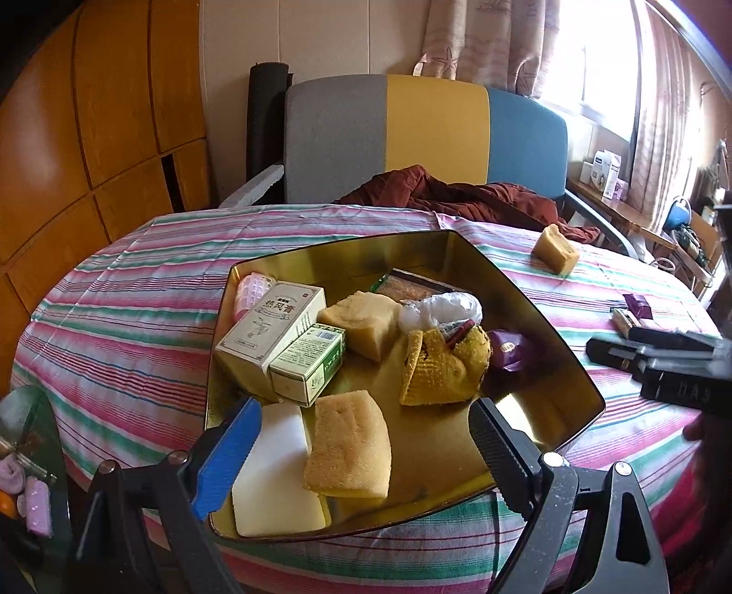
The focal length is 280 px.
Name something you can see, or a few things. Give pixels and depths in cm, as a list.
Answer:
- gold tray [567,365]: 18.7 cm
- crumpled plastic bag [444,311]: 23.8 cm
- purple packet [508,349]: 21.2 cm
- wrapped snack [411,287]: 29.9 cm
- white block [274,479]: 15.6 cm
- striped cloth [137,292]: 34.5 cm

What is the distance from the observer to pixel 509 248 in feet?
1.36

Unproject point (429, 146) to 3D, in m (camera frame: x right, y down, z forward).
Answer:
(0.229, -0.608, 0.834)

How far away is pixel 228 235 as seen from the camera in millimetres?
456

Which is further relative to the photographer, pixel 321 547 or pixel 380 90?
pixel 380 90

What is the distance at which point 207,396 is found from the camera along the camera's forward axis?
16.5 centimetres

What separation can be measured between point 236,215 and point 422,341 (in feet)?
1.62

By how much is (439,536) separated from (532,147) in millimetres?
1182

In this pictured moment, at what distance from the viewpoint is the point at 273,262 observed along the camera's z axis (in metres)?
0.30

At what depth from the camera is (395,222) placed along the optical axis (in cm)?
46.4

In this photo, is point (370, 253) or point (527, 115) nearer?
point (370, 253)

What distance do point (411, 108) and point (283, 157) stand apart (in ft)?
1.66

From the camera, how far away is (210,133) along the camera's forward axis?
3.336 ft

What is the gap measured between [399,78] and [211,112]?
2.988 feet

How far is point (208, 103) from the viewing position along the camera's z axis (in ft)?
2.96

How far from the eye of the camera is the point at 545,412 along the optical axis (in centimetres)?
20.3

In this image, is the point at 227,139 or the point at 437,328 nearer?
the point at 437,328

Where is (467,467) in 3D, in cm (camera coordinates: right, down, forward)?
(7.7, 11.0, 17.7)
